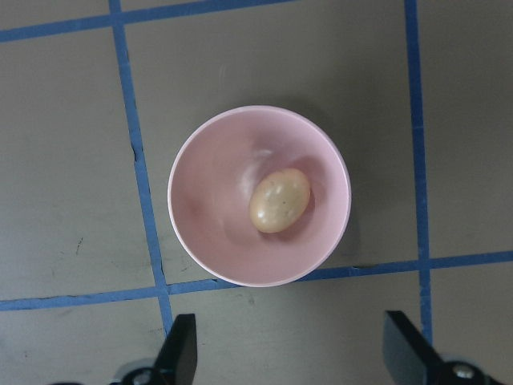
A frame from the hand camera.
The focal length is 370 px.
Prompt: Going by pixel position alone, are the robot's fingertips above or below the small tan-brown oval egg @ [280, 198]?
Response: below

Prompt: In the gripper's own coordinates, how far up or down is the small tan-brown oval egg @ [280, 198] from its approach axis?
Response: up: 4.0 cm

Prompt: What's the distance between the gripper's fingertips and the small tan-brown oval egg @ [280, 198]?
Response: 13.7 cm

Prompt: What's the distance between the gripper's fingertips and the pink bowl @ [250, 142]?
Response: 17.2 cm

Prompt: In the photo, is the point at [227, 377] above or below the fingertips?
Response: below

